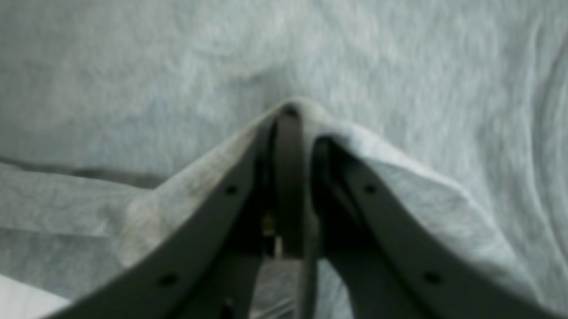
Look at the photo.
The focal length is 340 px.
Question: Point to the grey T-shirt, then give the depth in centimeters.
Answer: (400,57), 20.5 centimeters

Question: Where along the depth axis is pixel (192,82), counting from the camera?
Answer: The camera is 26.4 centimeters from pixel (192,82).

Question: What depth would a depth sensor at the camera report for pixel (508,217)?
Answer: Estimated at 15.9 centimeters.

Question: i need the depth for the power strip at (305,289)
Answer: I don't see a power strip.

